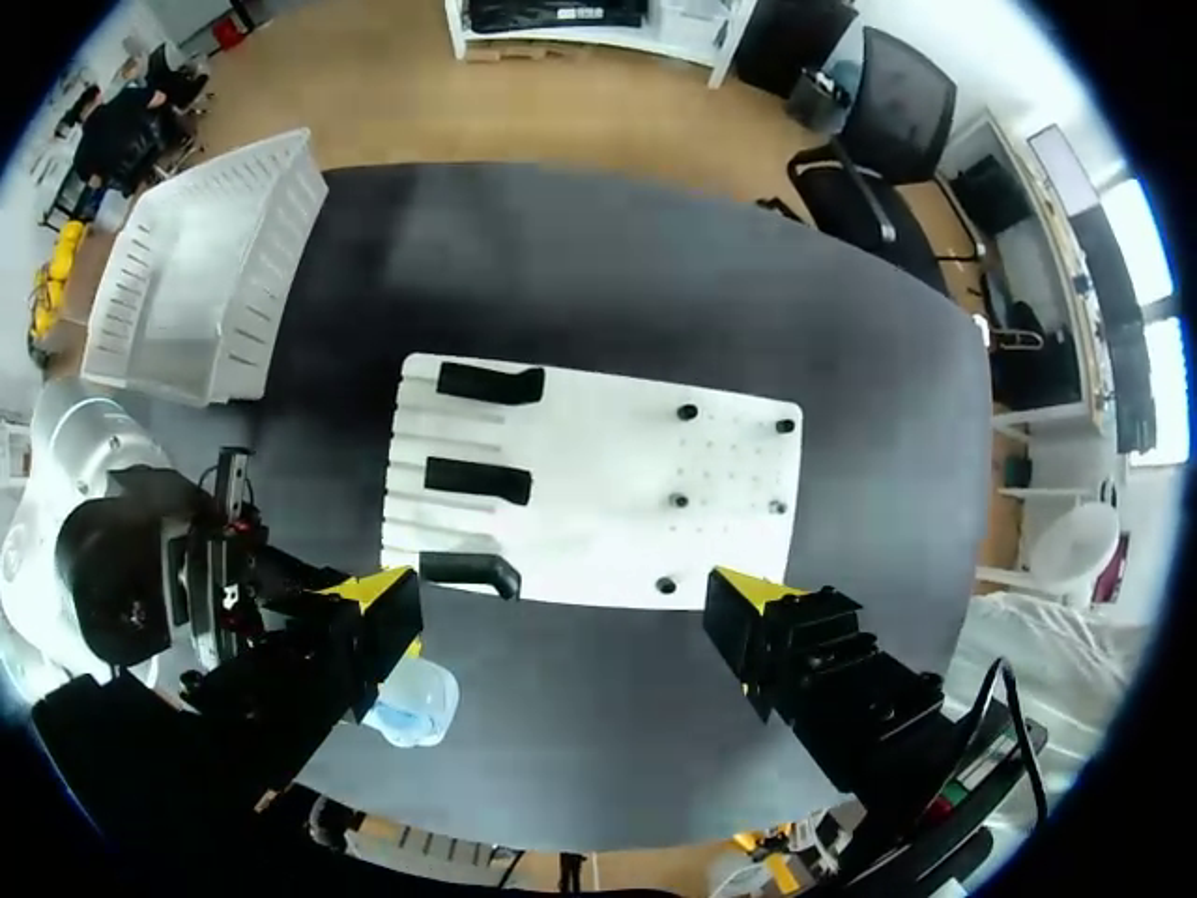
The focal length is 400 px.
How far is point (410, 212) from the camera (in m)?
0.27
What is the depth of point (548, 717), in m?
0.25
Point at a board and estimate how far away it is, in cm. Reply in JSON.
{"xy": [599, 491], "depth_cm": 25.9}
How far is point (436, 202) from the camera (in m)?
0.28
